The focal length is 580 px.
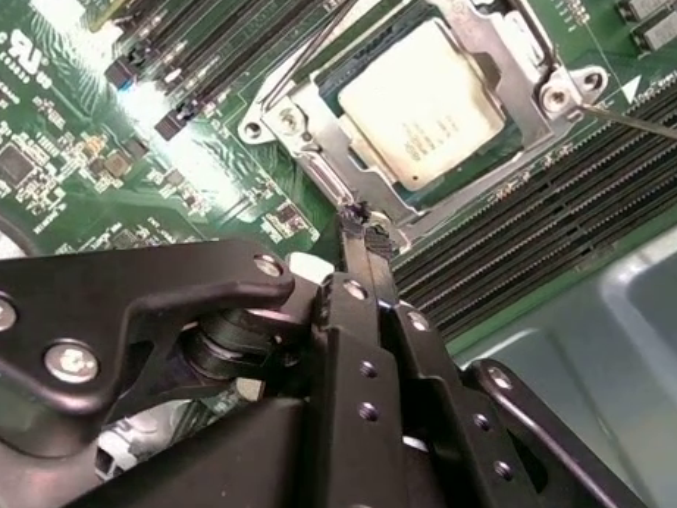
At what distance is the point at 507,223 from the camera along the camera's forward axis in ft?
0.69

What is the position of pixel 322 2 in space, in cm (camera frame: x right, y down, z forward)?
(-0.5, -7.5, 17.7)

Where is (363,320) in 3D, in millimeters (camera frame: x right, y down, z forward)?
(5, 13, 115)

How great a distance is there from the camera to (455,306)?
8.73 inches

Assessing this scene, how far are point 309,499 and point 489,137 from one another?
5.85 inches

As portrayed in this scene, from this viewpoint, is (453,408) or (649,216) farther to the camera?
(649,216)

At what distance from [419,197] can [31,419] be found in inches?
6.21

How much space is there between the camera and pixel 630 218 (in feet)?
0.67

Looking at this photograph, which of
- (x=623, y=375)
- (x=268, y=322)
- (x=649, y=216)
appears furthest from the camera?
(x=649, y=216)

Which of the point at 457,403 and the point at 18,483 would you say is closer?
the point at 18,483

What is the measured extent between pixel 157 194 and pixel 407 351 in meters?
0.13

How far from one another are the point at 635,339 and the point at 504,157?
0.236 feet

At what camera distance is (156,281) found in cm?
9.1

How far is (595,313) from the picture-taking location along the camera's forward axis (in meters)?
0.21

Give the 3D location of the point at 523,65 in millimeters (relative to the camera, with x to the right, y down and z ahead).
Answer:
(53, -54, 172)

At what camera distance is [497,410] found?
112 mm

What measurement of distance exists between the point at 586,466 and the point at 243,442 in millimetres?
65

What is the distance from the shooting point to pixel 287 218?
0.21 metres

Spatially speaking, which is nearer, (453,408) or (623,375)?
(453,408)

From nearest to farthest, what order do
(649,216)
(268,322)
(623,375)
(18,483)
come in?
(18,483), (268,322), (623,375), (649,216)

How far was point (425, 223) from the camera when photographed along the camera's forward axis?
20.9 centimetres

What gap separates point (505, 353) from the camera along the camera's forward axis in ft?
0.73
